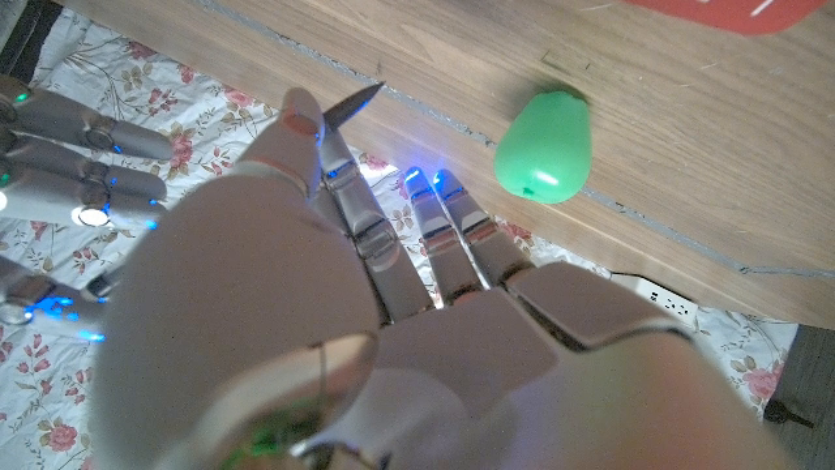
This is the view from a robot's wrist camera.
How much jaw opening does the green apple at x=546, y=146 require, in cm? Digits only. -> 6.2
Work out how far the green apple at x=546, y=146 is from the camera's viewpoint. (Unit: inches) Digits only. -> 8.0
